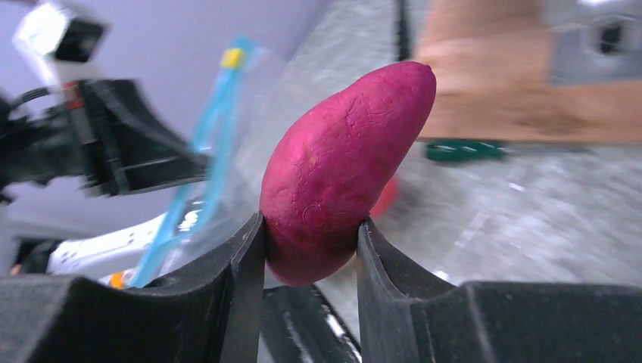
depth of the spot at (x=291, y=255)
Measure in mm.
132 millimeters
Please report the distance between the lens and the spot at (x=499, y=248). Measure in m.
0.333 meters
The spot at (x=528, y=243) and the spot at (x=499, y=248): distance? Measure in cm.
2.7 centimeters
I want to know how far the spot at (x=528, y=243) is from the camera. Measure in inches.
12.5 inches
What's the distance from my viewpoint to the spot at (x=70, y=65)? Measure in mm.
270 millimeters
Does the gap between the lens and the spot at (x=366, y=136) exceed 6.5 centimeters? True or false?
true
